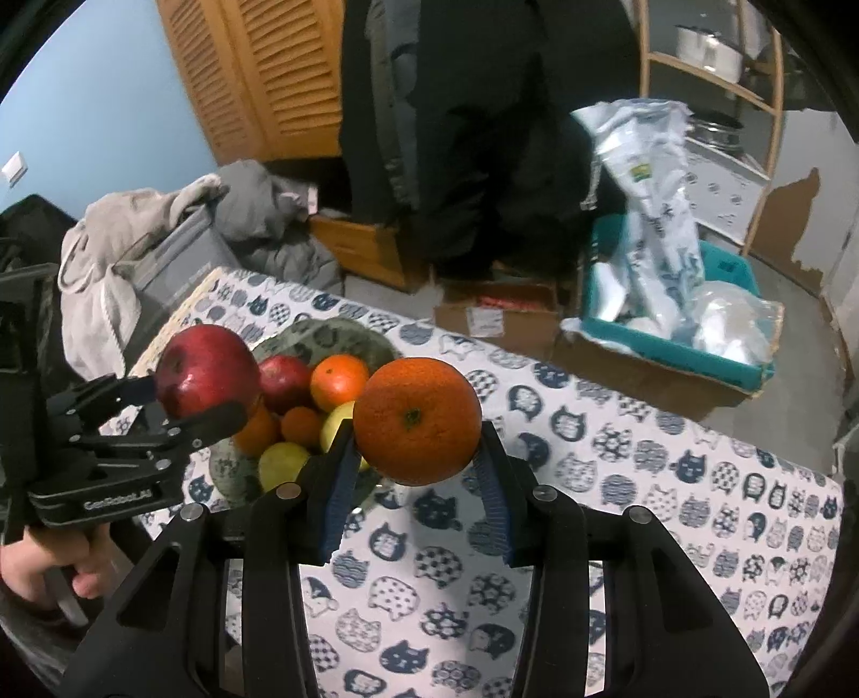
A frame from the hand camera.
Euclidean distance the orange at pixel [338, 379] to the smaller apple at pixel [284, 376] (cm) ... 6.5
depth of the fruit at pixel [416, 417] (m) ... 0.096
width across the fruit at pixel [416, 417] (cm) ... 4.1
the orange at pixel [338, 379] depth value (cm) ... 32.6
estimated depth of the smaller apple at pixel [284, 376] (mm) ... 339
